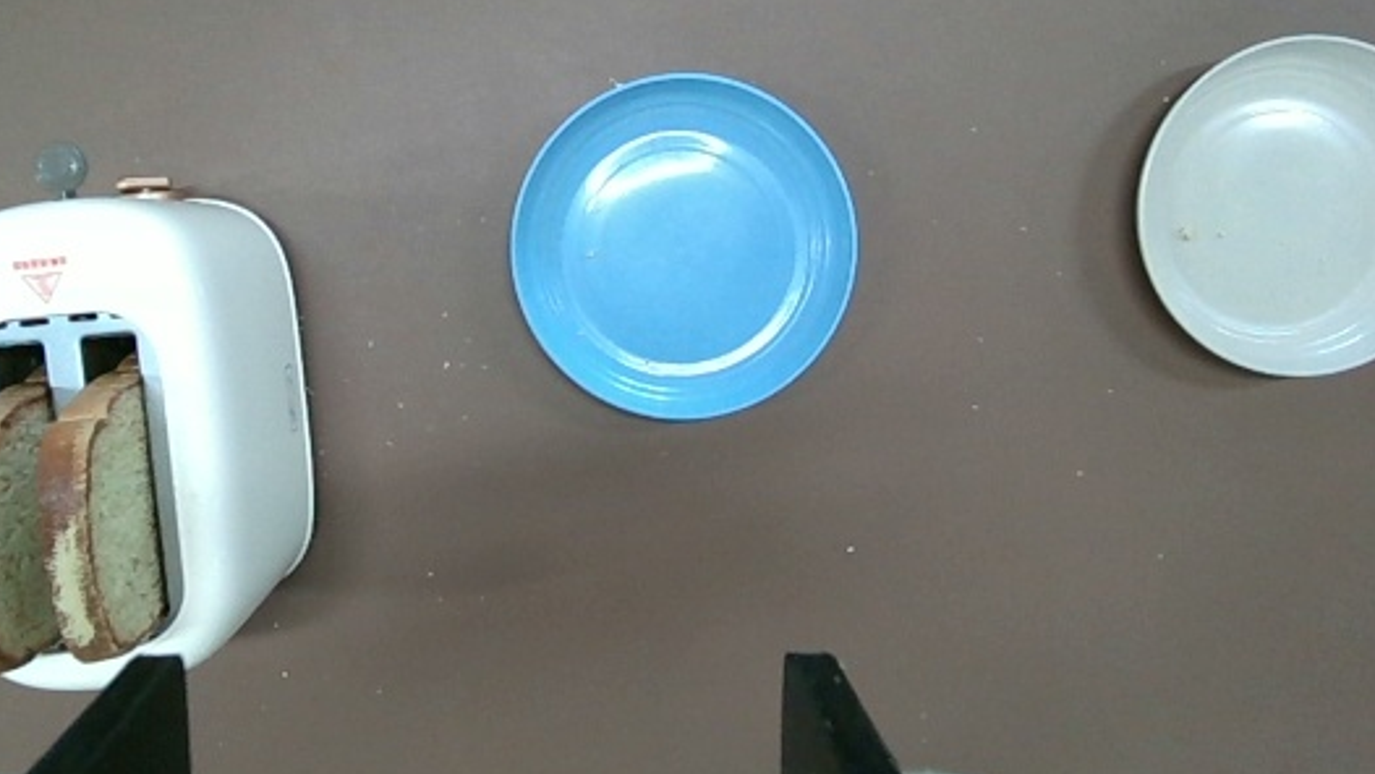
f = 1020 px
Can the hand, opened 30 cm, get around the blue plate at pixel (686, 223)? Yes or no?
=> yes
